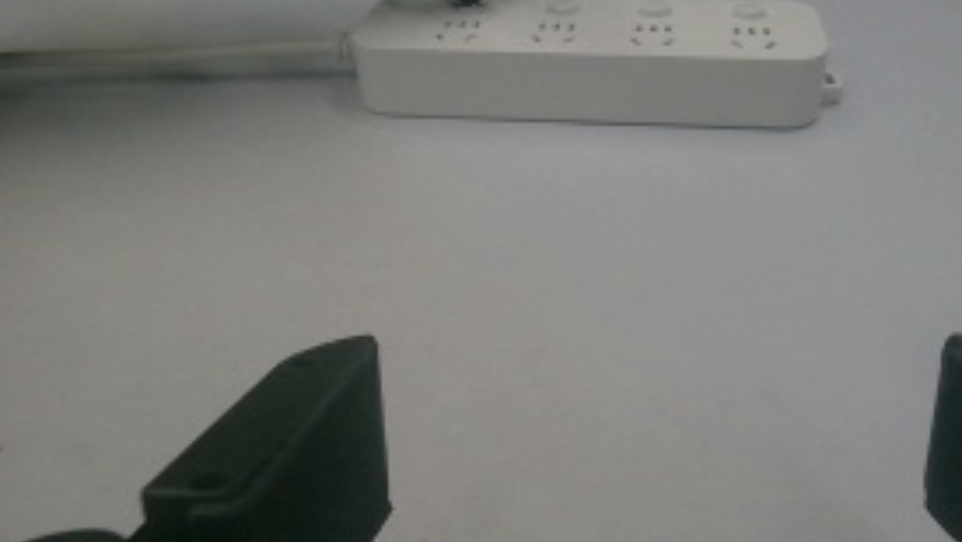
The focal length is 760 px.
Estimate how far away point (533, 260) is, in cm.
25.7
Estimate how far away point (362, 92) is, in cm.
33.0
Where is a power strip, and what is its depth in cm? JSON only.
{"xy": [585, 61], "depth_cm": 31.0}
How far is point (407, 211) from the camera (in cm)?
27.9
